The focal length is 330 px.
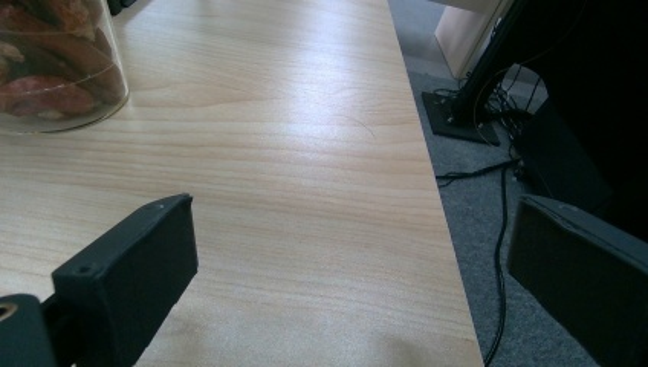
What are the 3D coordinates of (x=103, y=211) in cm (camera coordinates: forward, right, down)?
(12.6, -8.4, 1.1)

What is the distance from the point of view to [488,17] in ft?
4.943

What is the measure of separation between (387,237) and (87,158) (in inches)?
5.25

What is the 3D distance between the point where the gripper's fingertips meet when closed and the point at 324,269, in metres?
0.032

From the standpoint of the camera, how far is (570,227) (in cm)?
7.1

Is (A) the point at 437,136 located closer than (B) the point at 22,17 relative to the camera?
No

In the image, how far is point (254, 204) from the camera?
142 millimetres

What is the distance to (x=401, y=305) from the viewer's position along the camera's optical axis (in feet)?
0.403

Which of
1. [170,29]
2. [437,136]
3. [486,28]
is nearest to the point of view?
[170,29]

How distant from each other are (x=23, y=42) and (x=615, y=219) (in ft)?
3.647

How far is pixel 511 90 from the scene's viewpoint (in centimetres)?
160.0

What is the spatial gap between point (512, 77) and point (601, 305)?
1.774 metres

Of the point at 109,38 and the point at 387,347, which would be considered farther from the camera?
the point at 109,38

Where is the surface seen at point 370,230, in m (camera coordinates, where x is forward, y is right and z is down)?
(0.144, 0.020, 0.020)

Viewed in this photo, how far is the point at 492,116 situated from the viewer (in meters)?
1.390

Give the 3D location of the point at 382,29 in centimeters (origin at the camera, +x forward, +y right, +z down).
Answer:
(29.5, 5.3, -13.7)

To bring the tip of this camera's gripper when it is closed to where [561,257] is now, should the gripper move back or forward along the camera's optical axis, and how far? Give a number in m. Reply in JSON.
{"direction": "back", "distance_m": 0.039}

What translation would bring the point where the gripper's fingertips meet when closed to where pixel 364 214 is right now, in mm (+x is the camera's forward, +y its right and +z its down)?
(36, 10, 8)

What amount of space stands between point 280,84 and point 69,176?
0.395 feet

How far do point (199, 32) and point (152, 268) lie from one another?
21.1 centimetres

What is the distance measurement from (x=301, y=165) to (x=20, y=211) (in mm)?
110

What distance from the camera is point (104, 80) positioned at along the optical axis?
152 millimetres

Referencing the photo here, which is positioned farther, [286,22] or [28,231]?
[286,22]

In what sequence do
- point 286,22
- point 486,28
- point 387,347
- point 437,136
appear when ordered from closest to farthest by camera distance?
point 387,347, point 286,22, point 437,136, point 486,28

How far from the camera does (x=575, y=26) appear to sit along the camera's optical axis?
1.050 metres

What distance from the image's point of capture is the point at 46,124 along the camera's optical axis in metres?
0.144

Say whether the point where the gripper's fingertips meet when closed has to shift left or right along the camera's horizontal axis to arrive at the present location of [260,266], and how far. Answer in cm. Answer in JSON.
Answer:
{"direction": "left", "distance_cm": 3.2}
